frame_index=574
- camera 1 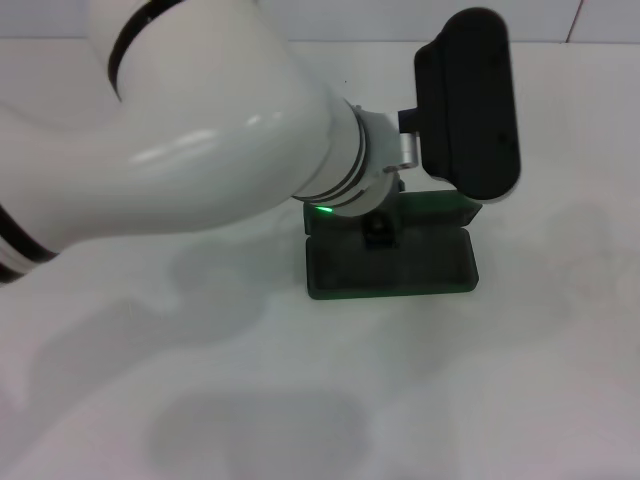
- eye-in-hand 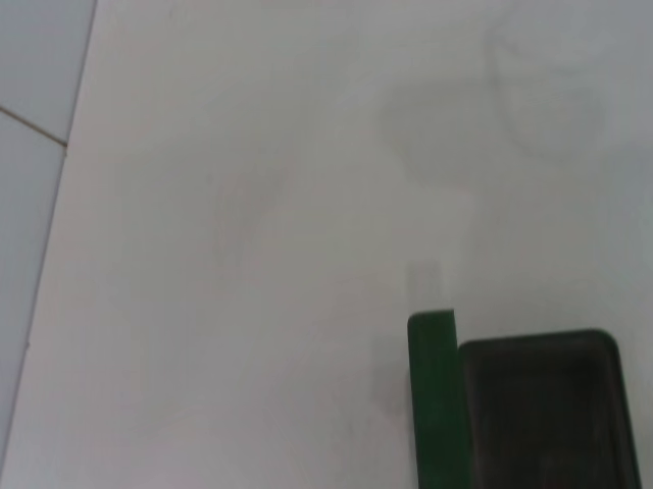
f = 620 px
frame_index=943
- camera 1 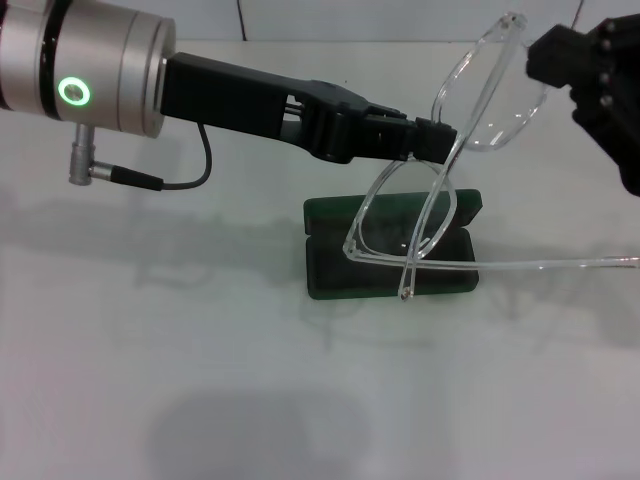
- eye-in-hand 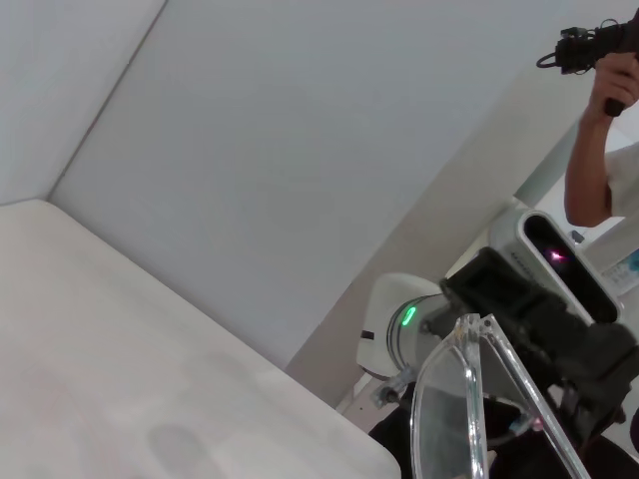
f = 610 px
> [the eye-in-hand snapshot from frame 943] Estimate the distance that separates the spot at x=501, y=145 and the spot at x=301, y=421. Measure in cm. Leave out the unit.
119.4
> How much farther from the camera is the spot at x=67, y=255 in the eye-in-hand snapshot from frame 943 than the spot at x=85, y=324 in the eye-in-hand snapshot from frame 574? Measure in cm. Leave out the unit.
33.2
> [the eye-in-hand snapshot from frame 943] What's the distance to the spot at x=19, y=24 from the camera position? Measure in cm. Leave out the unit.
53.0
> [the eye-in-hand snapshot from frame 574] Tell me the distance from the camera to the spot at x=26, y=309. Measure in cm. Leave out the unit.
40.6
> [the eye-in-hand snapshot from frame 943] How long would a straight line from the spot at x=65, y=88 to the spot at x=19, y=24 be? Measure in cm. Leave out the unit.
14.5
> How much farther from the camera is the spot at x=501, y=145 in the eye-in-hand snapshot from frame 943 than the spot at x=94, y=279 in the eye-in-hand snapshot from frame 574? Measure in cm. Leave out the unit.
128.8
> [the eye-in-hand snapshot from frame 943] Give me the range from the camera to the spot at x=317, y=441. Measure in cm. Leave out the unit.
71.9
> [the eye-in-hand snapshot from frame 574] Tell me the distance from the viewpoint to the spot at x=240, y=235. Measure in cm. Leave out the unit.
35.8
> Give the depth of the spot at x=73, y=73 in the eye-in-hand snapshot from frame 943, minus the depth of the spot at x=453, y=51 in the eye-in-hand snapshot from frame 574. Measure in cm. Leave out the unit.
33.4
